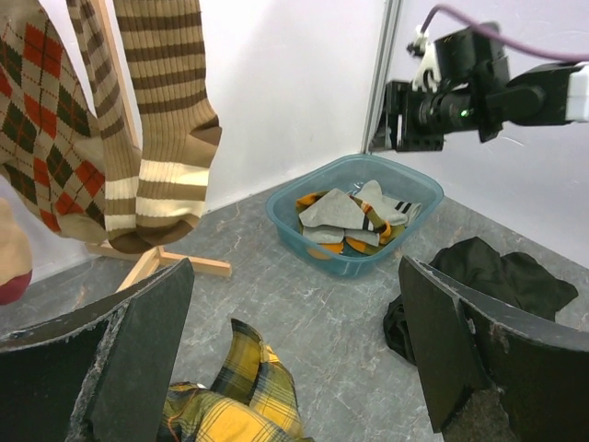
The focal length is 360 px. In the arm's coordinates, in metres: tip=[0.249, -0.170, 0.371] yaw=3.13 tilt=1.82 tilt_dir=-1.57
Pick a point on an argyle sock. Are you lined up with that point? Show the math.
Argyle sock: at (45, 139)
Spot straight below the gripper: below the picture
Gap right in the picture ≈ -0.264 m
Gap up in the picture ≈ 0.242 m
Picture right, in the arm's axes = (cos(yaw), sin(yaw)) = (cos(3.13), sin(3.13)) = (-1.000, 0.012)
Picture up, in the arm's axes = (-sin(yaw), cos(yaw)) = (-0.012, -1.000)
Move = gap right × picture right + gap up × picture up = -0.264 × (-1.000, 0.012) + 0.242 × (-0.012, -1.000) = (0.261, -0.245) m
New position = tip + move = (0.249, -0.170) + (0.261, -0.245) = (0.510, -0.415) m
Distance to move = √(0.261² + (-0.245)²) = 0.358 m
Lined up (within 0.02 m)? 0.358 ≥ 0.02, so no
